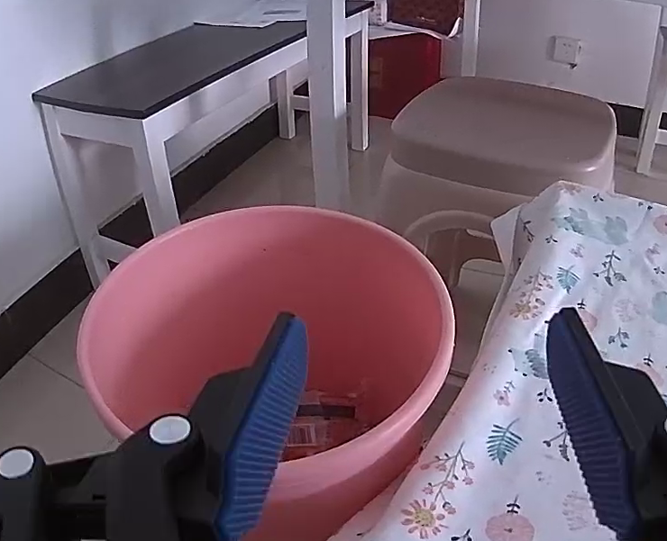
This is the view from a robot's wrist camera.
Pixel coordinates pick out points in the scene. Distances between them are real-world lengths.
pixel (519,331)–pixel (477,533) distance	14.1 cm
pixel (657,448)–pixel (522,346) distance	26.5 cm
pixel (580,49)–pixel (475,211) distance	133.2 cm
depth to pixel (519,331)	33.7 cm
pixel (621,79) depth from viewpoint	158.0 cm
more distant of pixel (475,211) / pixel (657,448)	Pixel (475,211)
